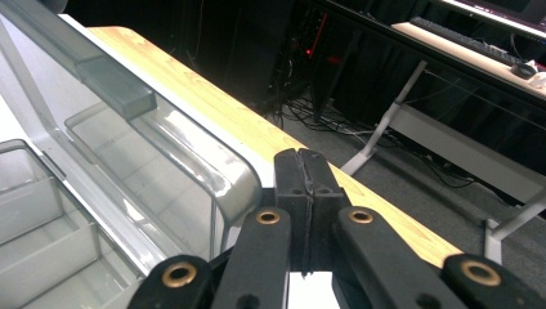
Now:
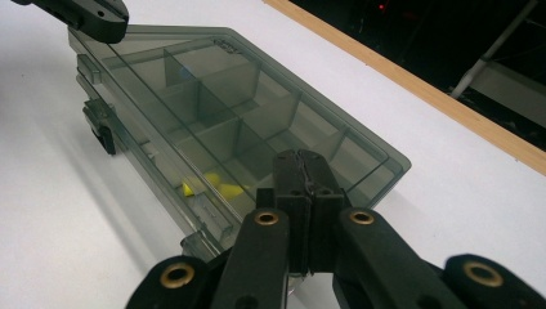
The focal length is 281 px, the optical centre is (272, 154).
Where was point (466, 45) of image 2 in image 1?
[384, 88]
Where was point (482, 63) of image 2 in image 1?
[396, 106]
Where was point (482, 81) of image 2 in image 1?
[398, 122]
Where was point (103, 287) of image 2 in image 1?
out of view
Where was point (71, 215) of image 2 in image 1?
out of view
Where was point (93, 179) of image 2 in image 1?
out of view
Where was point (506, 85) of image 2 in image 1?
[418, 125]
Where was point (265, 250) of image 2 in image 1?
on the gripper
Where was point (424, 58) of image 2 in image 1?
[350, 99]
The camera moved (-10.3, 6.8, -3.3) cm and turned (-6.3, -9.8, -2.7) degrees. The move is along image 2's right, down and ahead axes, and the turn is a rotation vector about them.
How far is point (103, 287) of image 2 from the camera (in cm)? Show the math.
In image 1: out of view, so can't triangulate
Depth by eye ~ 14.2 cm
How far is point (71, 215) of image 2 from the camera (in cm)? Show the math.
In image 1: out of view, so can't triangulate
Depth by eye ~ 16.3 cm
